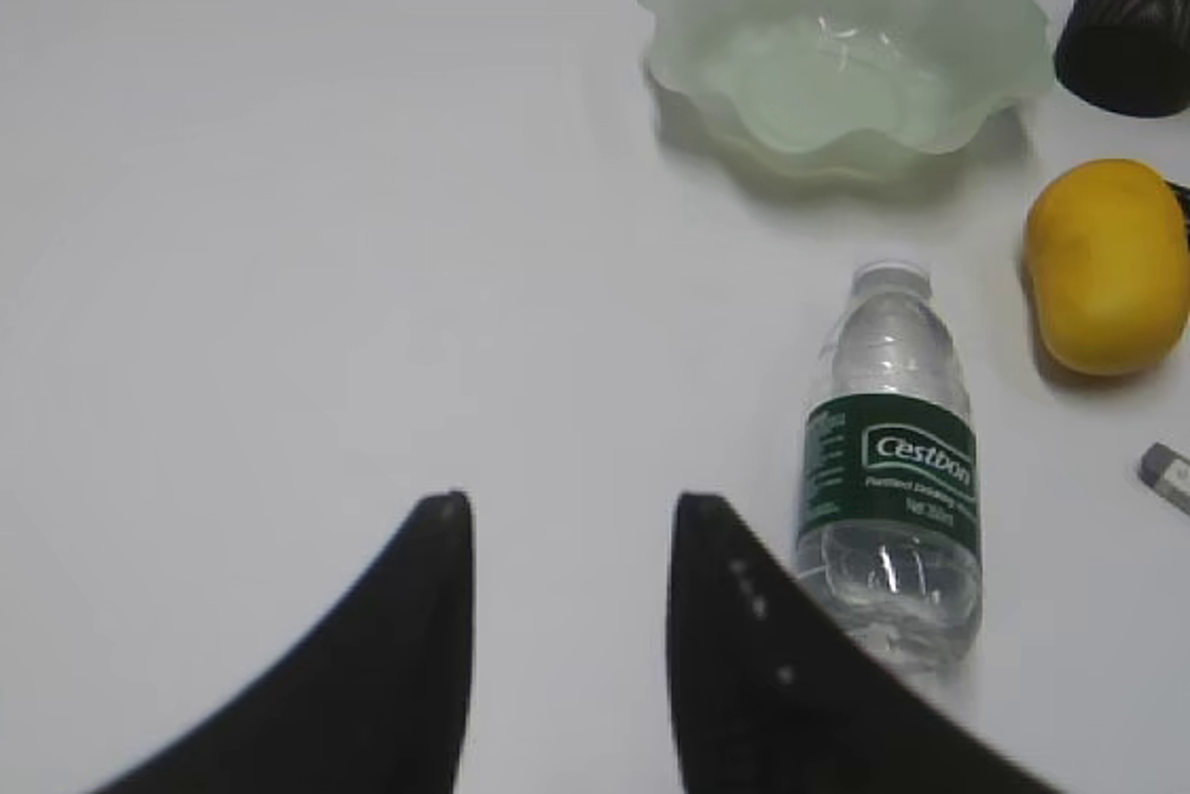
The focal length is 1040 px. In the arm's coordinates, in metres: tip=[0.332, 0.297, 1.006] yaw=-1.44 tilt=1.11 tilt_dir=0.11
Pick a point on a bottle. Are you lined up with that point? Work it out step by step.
Bottle: pixel (890, 477)
Spot straight below the gripper: below the picture
Gap right in the picture ≈ 0.118 m
Gap up in the picture ≈ 0.132 m
Picture right, in the arm's axes = (cos(yaw), sin(yaw)) = (cos(-1.44), sin(-1.44)) = (0.130, -0.991)
Picture up, in the arm's axes = (-sin(yaw), cos(yaw)) = (0.991, 0.130)
Move = gap right × picture right + gap up × picture up = 0.118 × (0.130, -0.991) + 0.132 × (0.991, 0.130) = (0.146, -0.100) m
New position = tip + move = (0.332, 0.297) + (0.146, -0.100) = (0.478, 0.197) m
Length of the move = √(0.146² + (-0.100)²) = 0.177 m
Lined up (within 0.02 m)? 0.177 ≥ 0.02, so no
